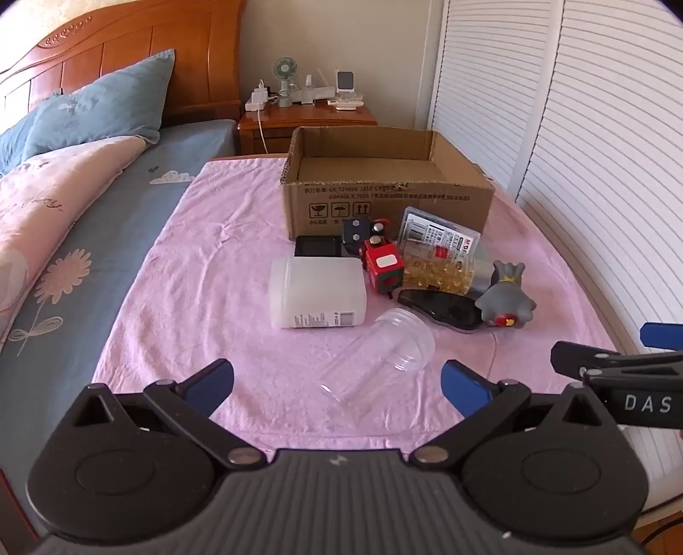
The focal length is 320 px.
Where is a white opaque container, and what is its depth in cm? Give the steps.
Location: (311, 291)
Edge pixels: (268, 292), (366, 292)
Span in pixels = 366 − 268 = 98 px
True span ≈ 8.2 cm
Depth = focal length × true span / span in pixels = 320 × 8.2 / 98 = 26.8 cm
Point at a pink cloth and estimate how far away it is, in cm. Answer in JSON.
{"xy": [195, 305], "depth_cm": 30.5}
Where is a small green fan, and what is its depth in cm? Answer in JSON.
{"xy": [285, 66], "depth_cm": 99.4}
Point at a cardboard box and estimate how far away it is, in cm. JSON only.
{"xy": [340, 185], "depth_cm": 32.9}
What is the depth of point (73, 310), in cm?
38.5
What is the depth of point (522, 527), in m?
0.03
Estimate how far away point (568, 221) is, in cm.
54.5
